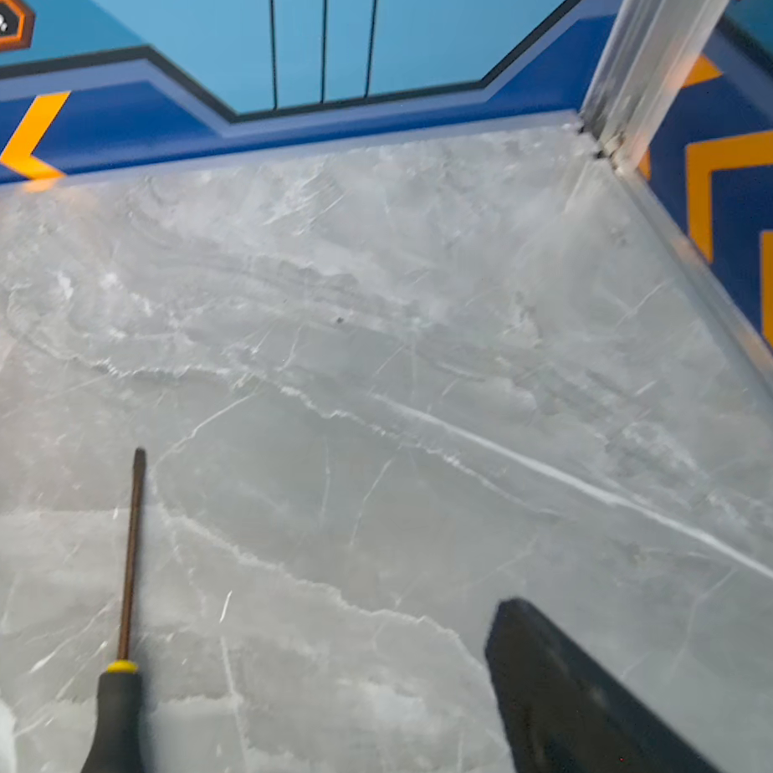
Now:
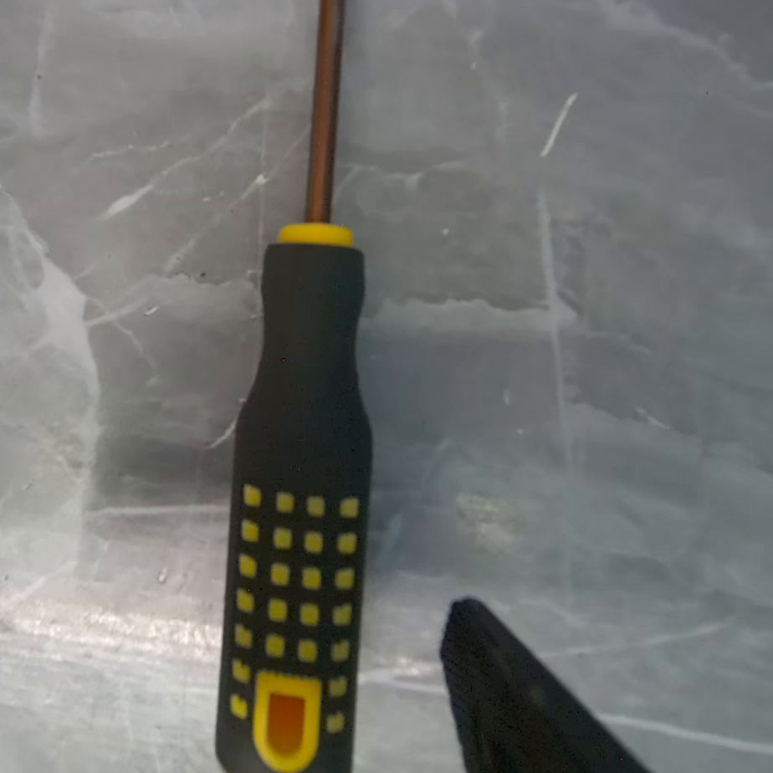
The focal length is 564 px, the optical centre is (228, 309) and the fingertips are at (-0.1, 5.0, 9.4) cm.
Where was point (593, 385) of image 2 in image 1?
[256, 736]
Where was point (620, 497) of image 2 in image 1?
out of view
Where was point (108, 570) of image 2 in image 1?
out of view
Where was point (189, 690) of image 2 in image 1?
out of view
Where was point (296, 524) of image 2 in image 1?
out of view
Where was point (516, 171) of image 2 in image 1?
[211, 629]
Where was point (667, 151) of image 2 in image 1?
[269, 613]
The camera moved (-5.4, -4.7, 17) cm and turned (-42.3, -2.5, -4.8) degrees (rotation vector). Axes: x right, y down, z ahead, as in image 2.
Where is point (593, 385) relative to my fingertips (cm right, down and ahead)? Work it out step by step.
Match in image 1: (256, 736)
Lens distortion: small
Without the rotation = (256, 736) rotated by (42.3, 2.5, 4.8) degrees = (261, 260)
Shift in x = 261 - 593 = -332 px
Pixels from centre = 261 - 228 = 33 px
Depth = (focal length * move right - pixels from centre * move ahead) / shift = (564 * (-5.4) - 33 * 17) / (-332) = (-3045.6 - 561) / (-332) = -3606.6 / (-332) = 10.9 cm
Right of the camera = (x - centre x) * depth / focal length = (593 - 228) * 10.9 / 564 = 7.1 cm
Down from the camera = (y - centre y) * depth / focal length = (385 - 309) * 10.9 / 564 = 1.5 cm
From the fingertips = (right, down, depth) - fingertips = (7.1, 1.5, 10.9) - (-0.1, 5.0, 9.4) = (7.2, -3.5, 1.5) cm
Between the fingers? no
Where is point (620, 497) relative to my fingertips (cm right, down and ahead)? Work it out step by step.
Match in image 1: out of view, so can't triangulate
Estimated depth ~ 11.1 cm
Right of the camera ~ 7.7 cm
Down from the camera ~ 3.5 cm
From the fingertips = (right, down, depth) - fingertips = (7.7, 3.5, 11.1) - (-0.1, 5.0, 9.4) = (7.8, -1.5, 1.7) cm
Between the fingers? no
